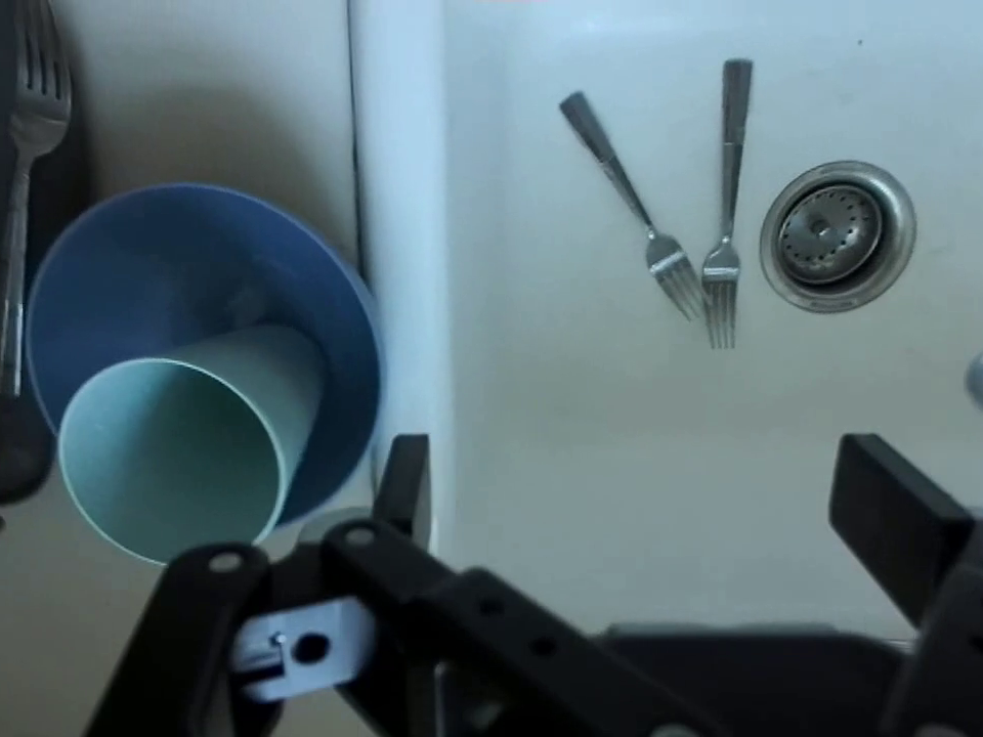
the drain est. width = 4 inches
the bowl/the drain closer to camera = The bowl
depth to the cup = 12 inches
